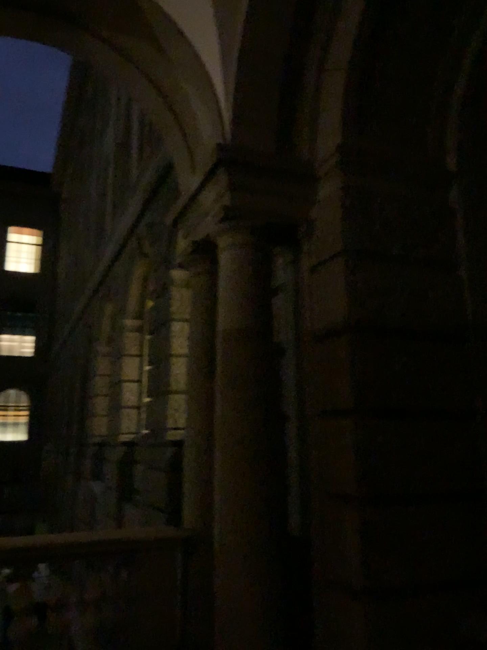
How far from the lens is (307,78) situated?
397 centimetres

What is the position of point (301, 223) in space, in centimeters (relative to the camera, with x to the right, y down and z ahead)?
(43, -68, 391)

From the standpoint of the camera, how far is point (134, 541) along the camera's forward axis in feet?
11.9

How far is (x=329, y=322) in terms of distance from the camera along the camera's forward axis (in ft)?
11.7

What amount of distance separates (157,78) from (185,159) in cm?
68

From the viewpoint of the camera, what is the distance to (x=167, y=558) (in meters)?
3.74

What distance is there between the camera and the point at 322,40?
392 cm

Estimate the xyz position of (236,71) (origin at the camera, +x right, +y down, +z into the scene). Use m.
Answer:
(-0.05, -1.70, 3.74)

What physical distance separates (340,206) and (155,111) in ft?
6.74

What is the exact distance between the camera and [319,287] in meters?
3.69

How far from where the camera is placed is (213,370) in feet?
13.2

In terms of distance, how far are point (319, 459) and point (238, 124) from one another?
92.1 inches

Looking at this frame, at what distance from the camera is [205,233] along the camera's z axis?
418cm

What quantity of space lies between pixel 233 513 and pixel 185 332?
5.09 ft

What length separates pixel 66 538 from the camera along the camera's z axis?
11.4 ft

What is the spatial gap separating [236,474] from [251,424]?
32 centimetres

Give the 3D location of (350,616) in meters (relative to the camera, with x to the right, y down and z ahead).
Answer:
(0.61, 1.69, 3.08)
